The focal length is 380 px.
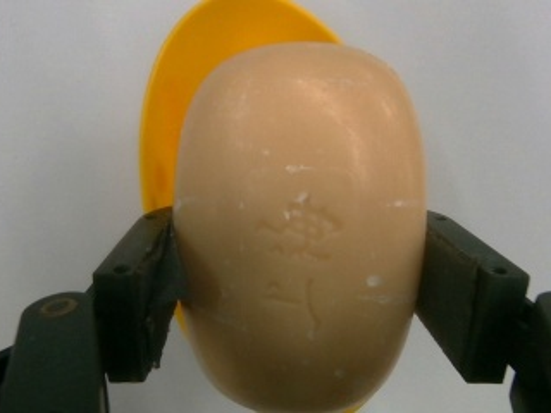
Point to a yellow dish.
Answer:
(166, 110)

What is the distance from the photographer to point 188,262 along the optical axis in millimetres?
84

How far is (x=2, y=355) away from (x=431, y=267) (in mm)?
87

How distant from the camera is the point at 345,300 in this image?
79 millimetres

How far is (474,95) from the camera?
166 millimetres

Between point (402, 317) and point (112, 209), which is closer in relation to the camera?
point (402, 317)

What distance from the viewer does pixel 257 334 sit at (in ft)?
0.264

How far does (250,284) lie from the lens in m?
0.079

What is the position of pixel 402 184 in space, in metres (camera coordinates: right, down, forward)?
(0.027, -0.005, 0.081)

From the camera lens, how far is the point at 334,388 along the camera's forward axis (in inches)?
3.28

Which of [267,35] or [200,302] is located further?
[267,35]

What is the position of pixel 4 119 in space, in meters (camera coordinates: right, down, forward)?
(-0.108, -0.035, 0.143)

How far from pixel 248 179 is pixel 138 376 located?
4.4 centimetres

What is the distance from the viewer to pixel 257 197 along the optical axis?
0.247ft

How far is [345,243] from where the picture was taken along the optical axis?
77 mm

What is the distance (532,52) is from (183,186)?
169 millimetres

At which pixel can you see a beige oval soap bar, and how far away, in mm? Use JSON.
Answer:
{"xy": [297, 172], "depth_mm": 75}

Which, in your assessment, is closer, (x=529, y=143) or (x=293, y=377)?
(x=293, y=377)
